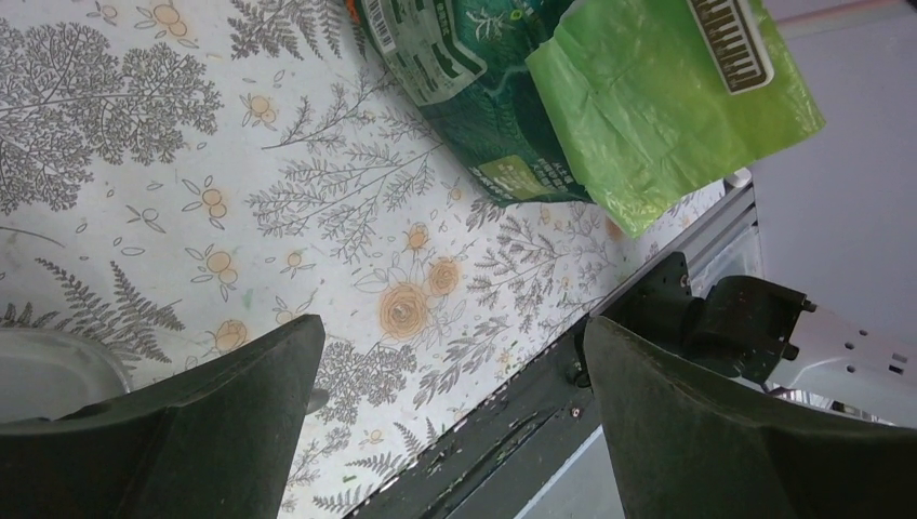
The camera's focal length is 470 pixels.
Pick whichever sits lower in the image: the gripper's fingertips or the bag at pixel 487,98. In the image, the gripper's fingertips appear lower than the bag at pixel 487,98.
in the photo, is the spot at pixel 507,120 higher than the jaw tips Yes.
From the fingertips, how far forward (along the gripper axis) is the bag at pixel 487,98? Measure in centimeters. Looks like 15.5 centimeters.
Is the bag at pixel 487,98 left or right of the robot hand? Right, I think.
